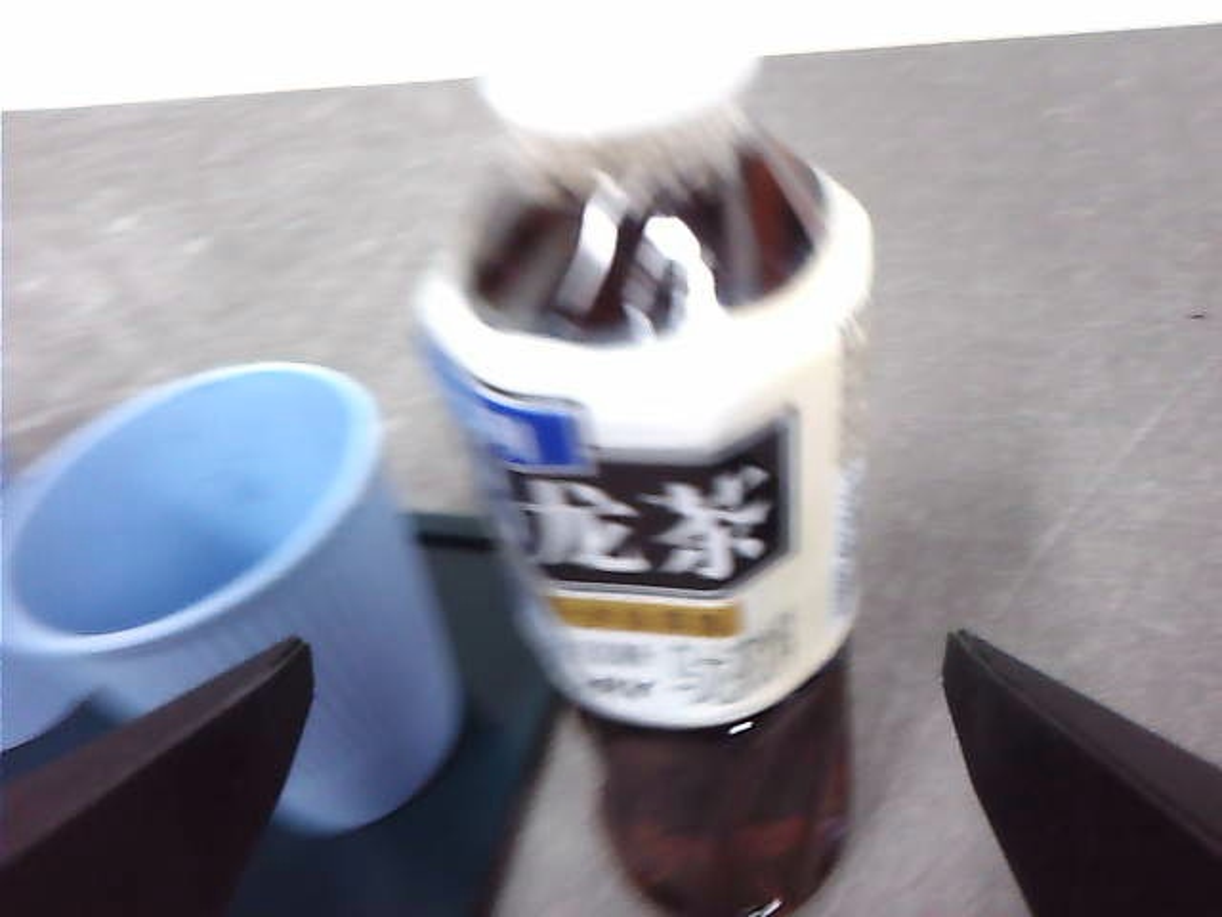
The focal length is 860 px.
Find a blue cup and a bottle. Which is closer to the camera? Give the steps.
Blue cup: pixel (218, 520), depth ≈ 23.7 cm
Bottle: pixel (642, 319), depth ≈ 9.6 cm
Depths: 9.6 < 23.7
Answer: bottle
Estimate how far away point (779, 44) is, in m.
0.58
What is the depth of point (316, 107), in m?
0.67
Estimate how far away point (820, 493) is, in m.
0.11
